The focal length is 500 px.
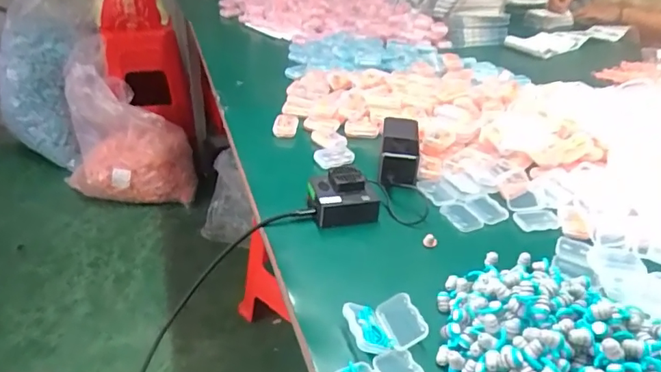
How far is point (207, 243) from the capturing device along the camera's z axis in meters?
1.783

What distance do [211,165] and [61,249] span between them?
61.4 centimetres

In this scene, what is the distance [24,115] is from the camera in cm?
219.0

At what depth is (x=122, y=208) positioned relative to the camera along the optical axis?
199.0 cm

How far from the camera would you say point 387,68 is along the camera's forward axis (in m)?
1.092

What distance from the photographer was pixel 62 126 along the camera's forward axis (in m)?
2.189

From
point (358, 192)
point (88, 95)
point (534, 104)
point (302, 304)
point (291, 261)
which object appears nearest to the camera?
point (302, 304)

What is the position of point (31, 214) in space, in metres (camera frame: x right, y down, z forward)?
(-1.202, 0.115, 2.034)

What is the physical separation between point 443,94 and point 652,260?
0.439 meters

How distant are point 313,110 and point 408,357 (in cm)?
52.2

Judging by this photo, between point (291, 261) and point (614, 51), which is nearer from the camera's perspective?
point (291, 261)

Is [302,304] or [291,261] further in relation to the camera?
[291,261]

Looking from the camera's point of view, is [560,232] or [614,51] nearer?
[560,232]

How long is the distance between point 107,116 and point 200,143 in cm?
41.6

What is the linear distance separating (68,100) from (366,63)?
1493 mm

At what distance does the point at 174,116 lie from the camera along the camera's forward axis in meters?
2.326

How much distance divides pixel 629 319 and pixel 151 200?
179.0cm

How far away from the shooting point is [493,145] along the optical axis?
0.766 meters

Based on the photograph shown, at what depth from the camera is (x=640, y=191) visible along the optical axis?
0.658m

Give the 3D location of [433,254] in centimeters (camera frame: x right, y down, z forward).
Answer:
(12.1, 8.0, 58.5)

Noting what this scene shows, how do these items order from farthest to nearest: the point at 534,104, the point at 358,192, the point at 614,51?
the point at 614,51 > the point at 534,104 > the point at 358,192

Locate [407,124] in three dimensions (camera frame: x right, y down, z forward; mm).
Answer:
(117, -94, 760)

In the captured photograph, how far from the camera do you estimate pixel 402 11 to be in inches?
56.37
